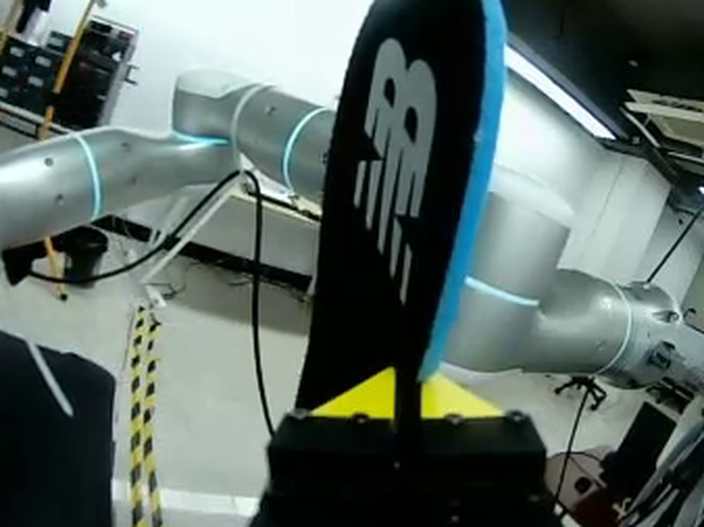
Input: What's the z-distance of pixel (242, 292) from the camera (metres)?
Output: 3.15
Input: Work out how far pixel (188, 428) is from the camera's viewpoint. I need it in metres.
Output: 1.67
Input: Of pixel (71, 251) and pixel (196, 505), which one is farther from the camera?
Output: pixel (71, 251)
